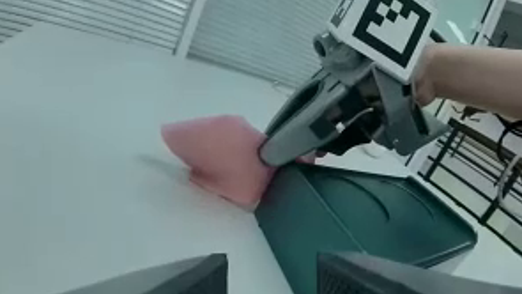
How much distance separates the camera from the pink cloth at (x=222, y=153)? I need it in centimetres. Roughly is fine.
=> 26 cm.
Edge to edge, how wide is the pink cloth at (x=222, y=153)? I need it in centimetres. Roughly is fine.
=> 12 cm.
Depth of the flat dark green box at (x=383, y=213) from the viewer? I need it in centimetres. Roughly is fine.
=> 25 cm.
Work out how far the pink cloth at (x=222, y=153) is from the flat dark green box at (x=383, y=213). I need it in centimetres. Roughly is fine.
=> 17 cm.
